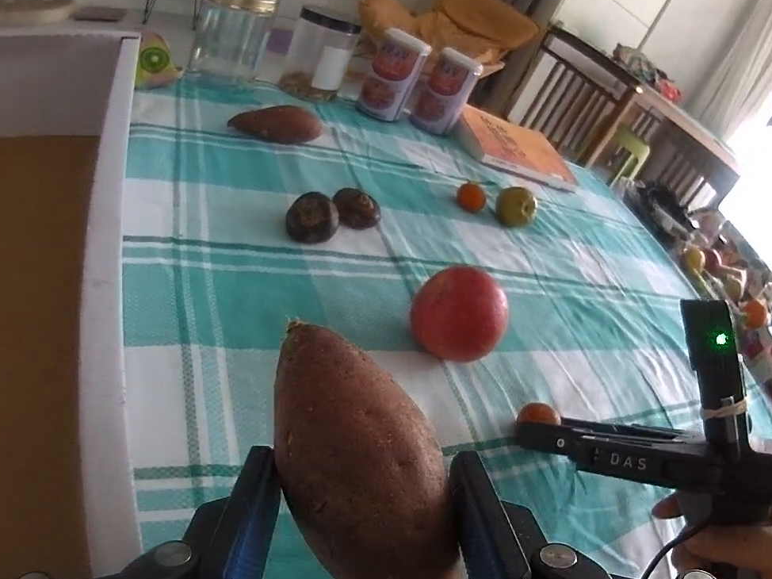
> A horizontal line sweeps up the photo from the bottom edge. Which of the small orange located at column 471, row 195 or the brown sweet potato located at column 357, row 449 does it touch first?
the brown sweet potato
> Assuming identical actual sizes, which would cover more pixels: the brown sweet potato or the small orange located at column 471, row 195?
the brown sweet potato
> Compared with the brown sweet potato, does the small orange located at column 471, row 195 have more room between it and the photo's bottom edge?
yes
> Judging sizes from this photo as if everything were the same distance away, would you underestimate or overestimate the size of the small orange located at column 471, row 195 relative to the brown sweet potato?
underestimate
